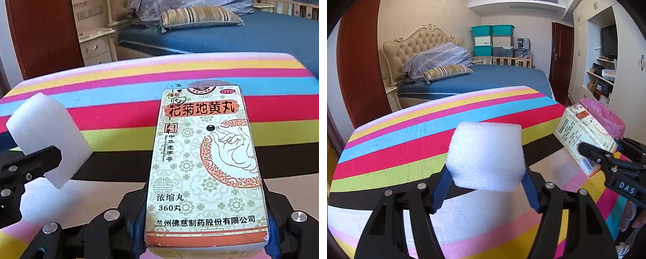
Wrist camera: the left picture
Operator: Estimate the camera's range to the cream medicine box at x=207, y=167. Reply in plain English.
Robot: The cream medicine box at x=207, y=167 lies at roughly 96 mm from the camera.
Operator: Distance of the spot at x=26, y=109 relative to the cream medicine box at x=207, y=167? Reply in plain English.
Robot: As the crow flies, the cream medicine box at x=207, y=167 to the spot at x=26, y=109 is 157 mm.
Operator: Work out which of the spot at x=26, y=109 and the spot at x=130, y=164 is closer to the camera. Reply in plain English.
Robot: Checking the spot at x=26, y=109 against the spot at x=130, y=164, the one with less depth is the spot at x=26, y=109.
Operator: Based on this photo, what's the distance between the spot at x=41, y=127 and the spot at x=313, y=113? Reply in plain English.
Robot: Measured point to point, the spot at x=41, y=127 and the spot at x=313, y=113 are 314 mm apart.
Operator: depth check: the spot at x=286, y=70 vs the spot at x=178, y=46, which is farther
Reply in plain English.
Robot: Of the spot at x=286, y=70 and the spot at x=178, y=46, the more distant from the viewpoint is the spot at x=178, y=46.
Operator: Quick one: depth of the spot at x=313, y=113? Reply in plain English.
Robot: The estimated depth of the spot at x=313, y=113 from the camera is 235 mm.
